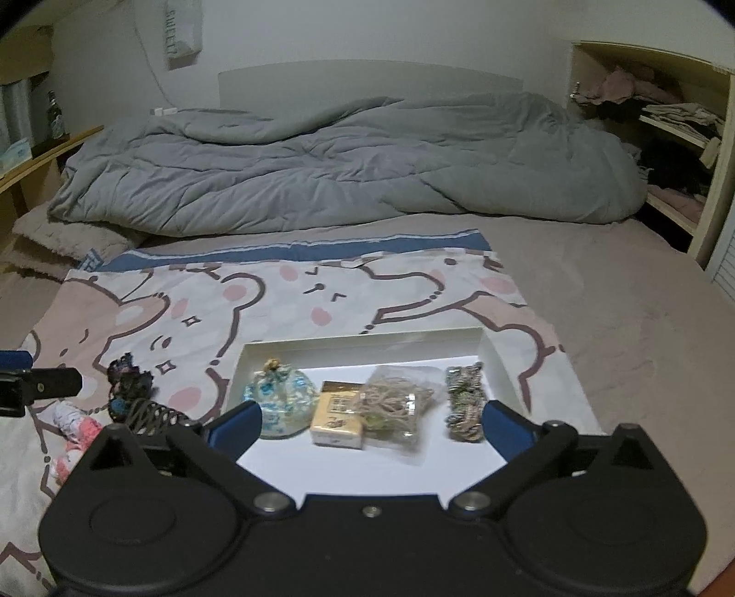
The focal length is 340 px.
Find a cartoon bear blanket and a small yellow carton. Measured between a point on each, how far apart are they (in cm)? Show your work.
Cartoon bear blanket: at (193, 294), depth ≈ 55.8 cm
Small yellow carton: at (337, 415), depth ≈ 35.7 cm
Offset in the image plane ≈ 32.7 cm
Depth offset = 55.8 - 35.7 = 20.1 cm
Distance = sqrt(offset in the image plane^2 + depth offset^2) = sqrt(32.7^2 + 20.1^2) = 38.4 cm
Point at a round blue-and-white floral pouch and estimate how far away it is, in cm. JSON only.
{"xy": [281, 404], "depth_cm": 36.6}
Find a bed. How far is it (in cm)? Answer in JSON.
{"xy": [619, 312], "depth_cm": 54.3}
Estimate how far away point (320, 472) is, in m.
0.332
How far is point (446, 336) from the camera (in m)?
0.441
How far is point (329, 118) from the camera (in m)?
0.976
